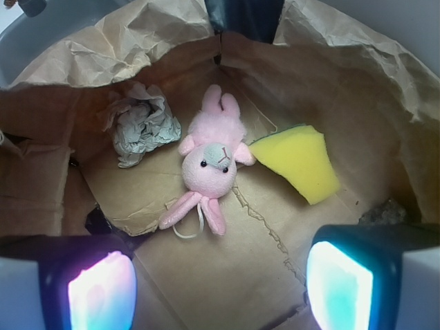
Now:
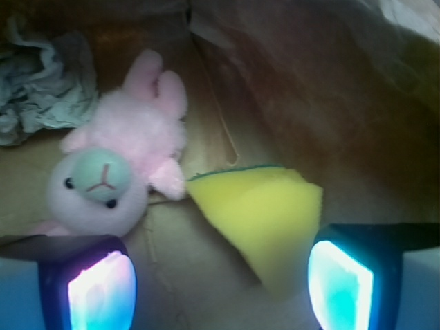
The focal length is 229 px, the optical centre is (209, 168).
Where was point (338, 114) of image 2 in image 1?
[324, 85]
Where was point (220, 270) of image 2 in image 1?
[285, 199]
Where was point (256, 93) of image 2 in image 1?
[271, 88]
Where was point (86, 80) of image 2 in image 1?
[168, 112]
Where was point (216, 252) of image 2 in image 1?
[279, 189]
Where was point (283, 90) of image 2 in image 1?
[288, 82]
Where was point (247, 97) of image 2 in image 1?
[265, 93]
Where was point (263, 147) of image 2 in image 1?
[286, 119]
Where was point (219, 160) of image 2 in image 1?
[262, 135]
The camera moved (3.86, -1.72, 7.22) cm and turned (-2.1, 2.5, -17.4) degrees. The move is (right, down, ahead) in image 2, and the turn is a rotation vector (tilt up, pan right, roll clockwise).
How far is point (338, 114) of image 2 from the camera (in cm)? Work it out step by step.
In image 1: (324, 85)
Lens distortion: small
Without the rotation = (324, 85) rotated by (2.1, -2.5, 17.4) degrees = (333, 114)
Disparity in x = 333 - 338 = -5 px, too small to triangulate
Depth ≈ 9.2 cm
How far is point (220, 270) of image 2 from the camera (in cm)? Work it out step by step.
In image 1: (285, 199)
Lens distortion: small
Without the rotation = (285, 199) rotated by (2.1, -2.5, 17.4) degrees = (263, 210)
Disparity in y = 210 - 270 = -60 px
Pixels from centre = 210 - 168 = 42 px
Depth = (focal length × move down - pixels from centre × move ahead) / disparity = (229 × (-1.72) - 42 × 7.22) / (-60) = (-393.88 - 303.24) / (-60) = -697.12 / (-60) = 11.6 cm
